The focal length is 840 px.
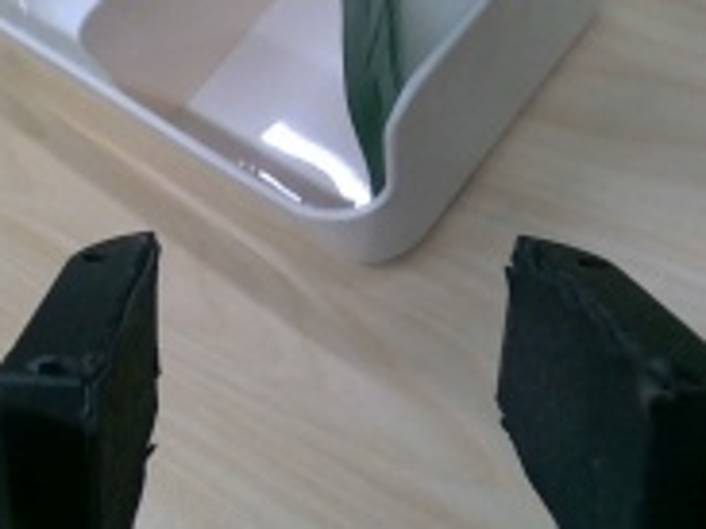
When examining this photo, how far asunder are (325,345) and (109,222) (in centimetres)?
9.5

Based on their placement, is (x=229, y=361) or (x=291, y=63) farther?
(x=291, y=63)

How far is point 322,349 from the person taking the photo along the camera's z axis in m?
0.262

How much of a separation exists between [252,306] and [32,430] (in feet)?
0.667

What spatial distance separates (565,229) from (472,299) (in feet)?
0.115

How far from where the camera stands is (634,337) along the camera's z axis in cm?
7.8

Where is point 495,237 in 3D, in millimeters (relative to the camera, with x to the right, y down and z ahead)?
(43, -9, 265)

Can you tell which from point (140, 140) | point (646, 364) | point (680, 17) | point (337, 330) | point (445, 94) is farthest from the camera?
point (140, 140)

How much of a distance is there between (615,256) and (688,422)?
0.190 meters

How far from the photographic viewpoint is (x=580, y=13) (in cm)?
26.5

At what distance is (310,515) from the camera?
243 mm

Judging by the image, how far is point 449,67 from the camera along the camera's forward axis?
193mm

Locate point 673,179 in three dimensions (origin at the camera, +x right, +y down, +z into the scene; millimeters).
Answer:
(94, -26, 262)

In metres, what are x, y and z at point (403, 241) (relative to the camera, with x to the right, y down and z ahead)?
(0.014, -0.007, 0.252)

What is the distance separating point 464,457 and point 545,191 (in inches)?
3.37

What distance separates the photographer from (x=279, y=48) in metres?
0.307

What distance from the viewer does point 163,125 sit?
0.795 feet

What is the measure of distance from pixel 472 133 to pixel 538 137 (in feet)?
0.149

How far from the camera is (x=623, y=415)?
7.7cm

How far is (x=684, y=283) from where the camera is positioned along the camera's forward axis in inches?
9.81

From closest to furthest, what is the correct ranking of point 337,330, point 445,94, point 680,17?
point 445,94 < point 337,330 < point 680,17

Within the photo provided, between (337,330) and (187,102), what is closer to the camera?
(337,330)

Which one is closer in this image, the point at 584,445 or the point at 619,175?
the point at 584,445
